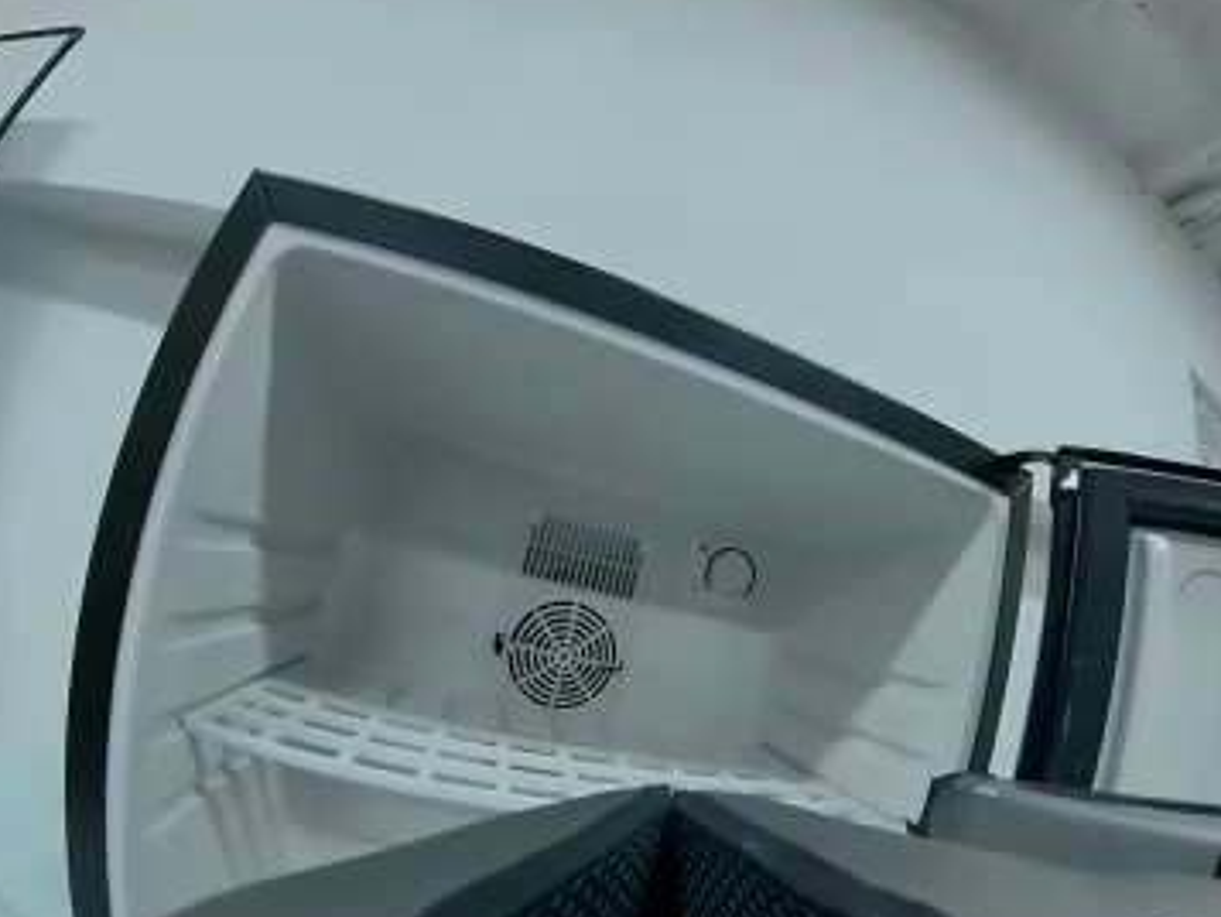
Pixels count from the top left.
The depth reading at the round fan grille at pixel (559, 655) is 15 in.
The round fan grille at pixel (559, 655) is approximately 3 in in width.
